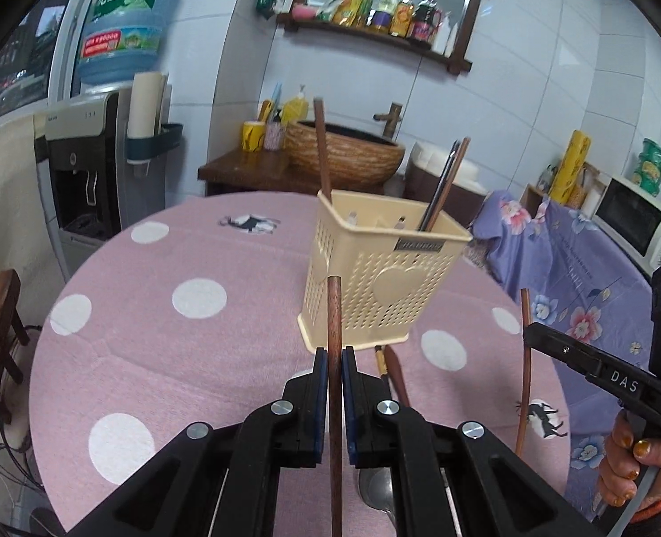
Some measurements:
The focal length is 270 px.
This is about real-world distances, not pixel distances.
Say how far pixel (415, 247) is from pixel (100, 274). 0.402 meters
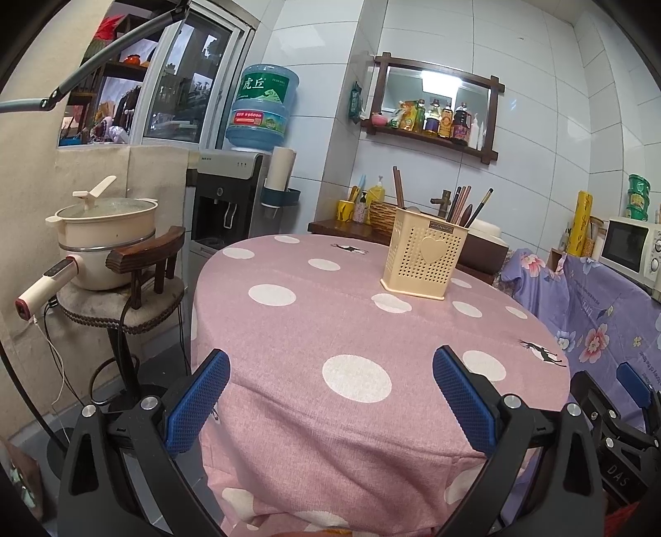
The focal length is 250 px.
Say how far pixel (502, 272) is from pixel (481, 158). 0.694 meters
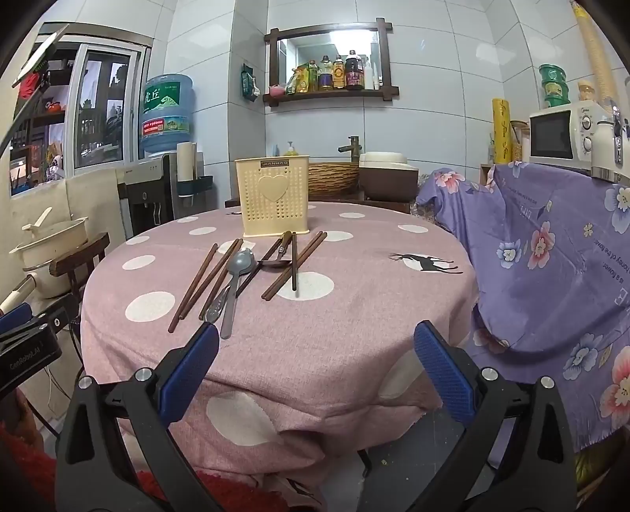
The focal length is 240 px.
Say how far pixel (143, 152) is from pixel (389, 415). 1.462 meters
